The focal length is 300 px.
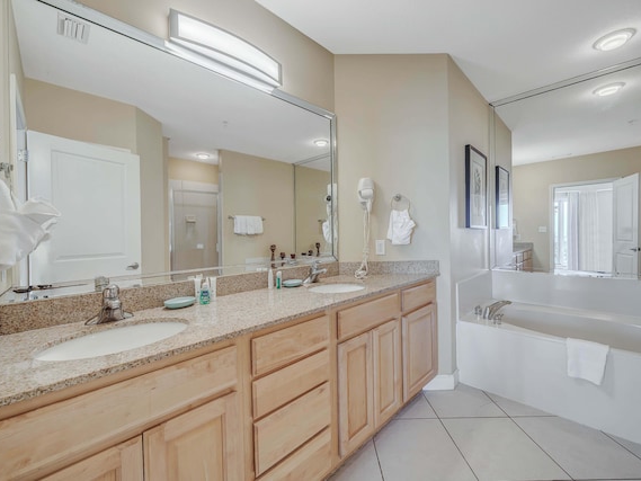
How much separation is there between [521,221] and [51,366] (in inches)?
138

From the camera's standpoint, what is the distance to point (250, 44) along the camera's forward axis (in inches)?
67.2

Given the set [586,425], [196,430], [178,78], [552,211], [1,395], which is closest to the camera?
[1,395]

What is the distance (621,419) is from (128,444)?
2427mm

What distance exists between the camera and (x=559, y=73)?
2.41m

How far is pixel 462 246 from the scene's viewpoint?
2.38 m

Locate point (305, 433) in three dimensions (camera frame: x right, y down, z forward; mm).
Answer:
(-59, 803, 1254)

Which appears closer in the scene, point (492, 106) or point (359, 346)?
point (359, 346)

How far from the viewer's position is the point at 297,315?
4.00ft

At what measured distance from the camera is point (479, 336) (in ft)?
7.32

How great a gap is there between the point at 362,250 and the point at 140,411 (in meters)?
1.72

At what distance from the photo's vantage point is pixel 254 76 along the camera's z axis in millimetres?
1741

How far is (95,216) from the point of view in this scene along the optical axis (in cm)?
123

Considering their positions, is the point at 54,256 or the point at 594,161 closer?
the point at 54,256

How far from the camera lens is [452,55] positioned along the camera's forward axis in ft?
7.27

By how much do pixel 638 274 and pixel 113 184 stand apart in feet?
11.7

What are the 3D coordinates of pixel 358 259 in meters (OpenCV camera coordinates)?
(0.30, 0.15, 2.28)

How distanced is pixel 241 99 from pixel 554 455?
2.58 metres

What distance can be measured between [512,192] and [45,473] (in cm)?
363

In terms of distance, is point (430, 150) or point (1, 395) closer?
point (1, 395)

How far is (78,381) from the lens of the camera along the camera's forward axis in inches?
27.3

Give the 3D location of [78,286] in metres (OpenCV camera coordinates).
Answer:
(-0.93, 0.18, 1.18)

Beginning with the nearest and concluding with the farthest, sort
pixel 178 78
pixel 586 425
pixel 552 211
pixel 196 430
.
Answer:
pixel 196 430 < pixel 178 78 < pixel 586 425 < pixel 552 211
